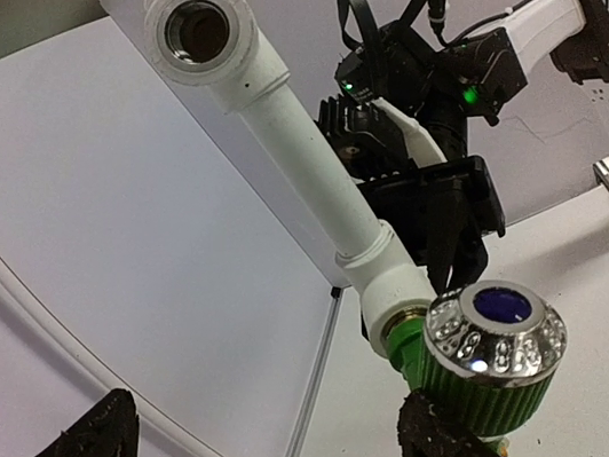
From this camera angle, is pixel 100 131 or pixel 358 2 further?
pixel 100 131

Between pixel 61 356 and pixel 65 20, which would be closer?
pixel 61 356

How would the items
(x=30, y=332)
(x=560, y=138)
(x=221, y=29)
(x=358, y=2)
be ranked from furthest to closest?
(x=560, y=138), (x=30, y=332), (x=358, y=2), (x=221, y=29)

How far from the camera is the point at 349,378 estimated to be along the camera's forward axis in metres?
0.777

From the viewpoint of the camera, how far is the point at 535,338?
0.076 metres

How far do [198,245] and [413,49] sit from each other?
0.585 meters

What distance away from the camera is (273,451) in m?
0.690

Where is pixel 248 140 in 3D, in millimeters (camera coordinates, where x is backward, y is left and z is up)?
(-876, 127, 203)

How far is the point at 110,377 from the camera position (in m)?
0.486

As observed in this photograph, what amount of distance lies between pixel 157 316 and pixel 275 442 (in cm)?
35.5

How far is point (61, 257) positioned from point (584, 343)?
814 mm

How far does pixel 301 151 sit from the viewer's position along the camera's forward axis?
16.1cm

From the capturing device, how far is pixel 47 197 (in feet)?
1.667

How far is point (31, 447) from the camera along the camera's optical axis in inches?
14.15

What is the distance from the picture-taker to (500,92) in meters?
0.279

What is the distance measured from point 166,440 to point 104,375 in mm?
150

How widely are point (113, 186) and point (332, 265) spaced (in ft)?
2.004

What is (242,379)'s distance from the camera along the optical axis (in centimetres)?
70.5

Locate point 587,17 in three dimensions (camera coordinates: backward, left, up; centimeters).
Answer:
(-32.7, -33.8, 23.7)

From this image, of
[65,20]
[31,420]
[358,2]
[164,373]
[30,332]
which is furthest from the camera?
[65,20]

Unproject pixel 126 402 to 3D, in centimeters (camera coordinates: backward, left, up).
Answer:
(-8.5, 4.4, -4.5)

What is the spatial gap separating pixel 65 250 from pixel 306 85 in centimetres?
55.1
